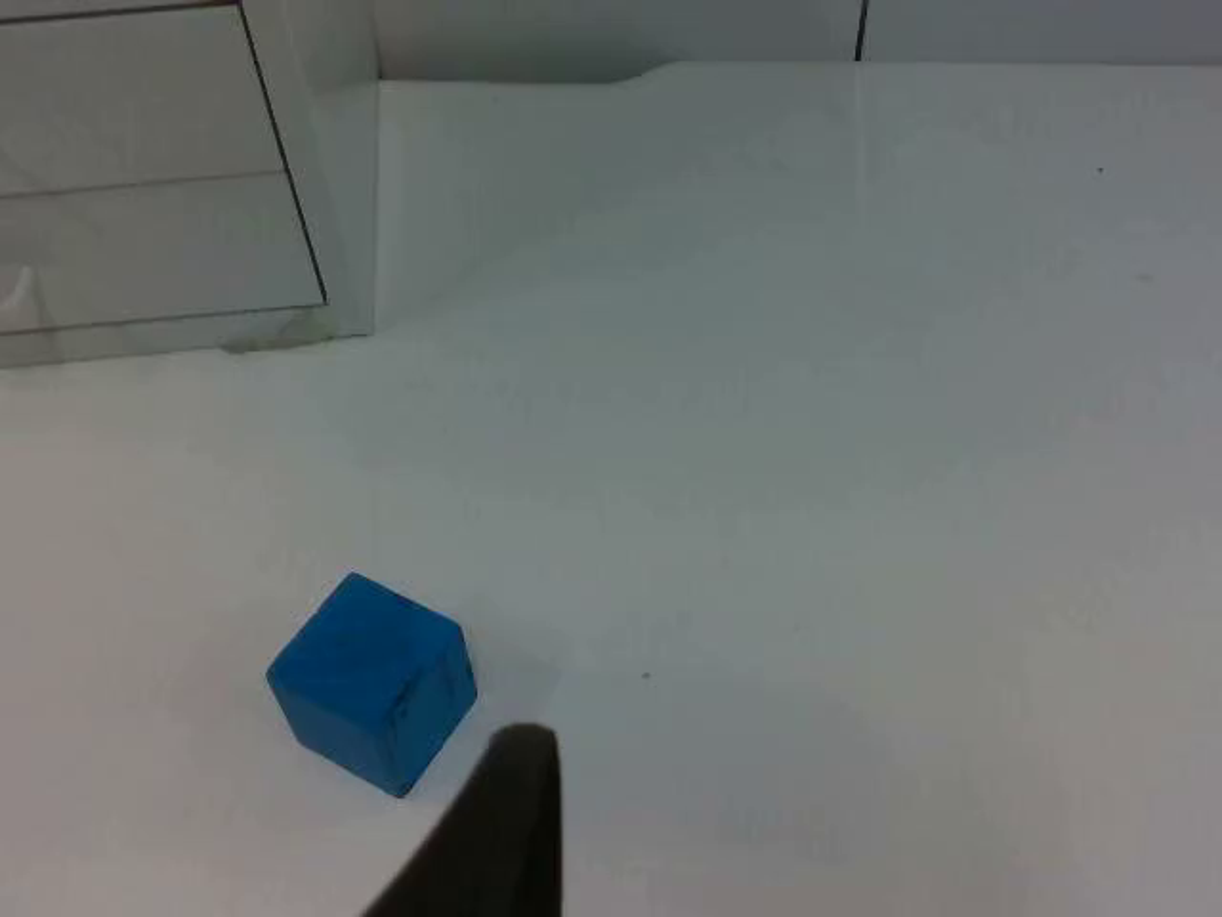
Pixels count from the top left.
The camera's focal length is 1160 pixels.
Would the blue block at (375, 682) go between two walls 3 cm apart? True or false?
False.
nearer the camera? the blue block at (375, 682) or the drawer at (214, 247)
That would be the blue block.
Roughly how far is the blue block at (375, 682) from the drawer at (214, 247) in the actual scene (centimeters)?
About 24.1 cm.
